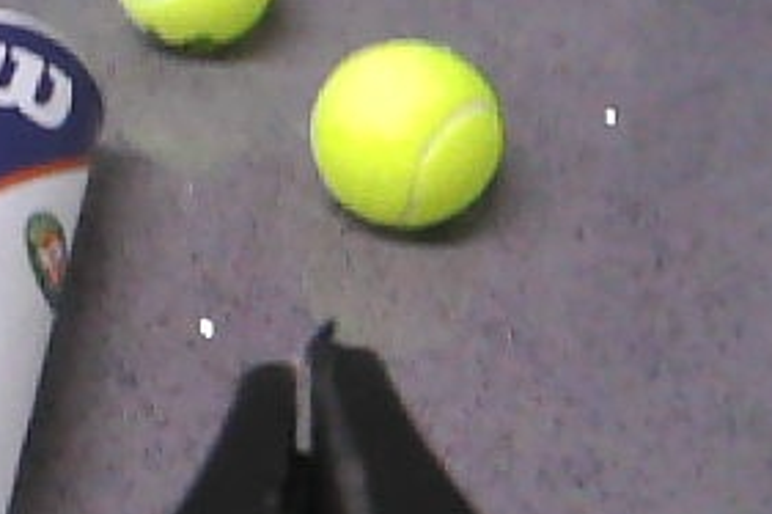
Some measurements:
width across the plain yellow ball near [402, 125] (m):
0.066
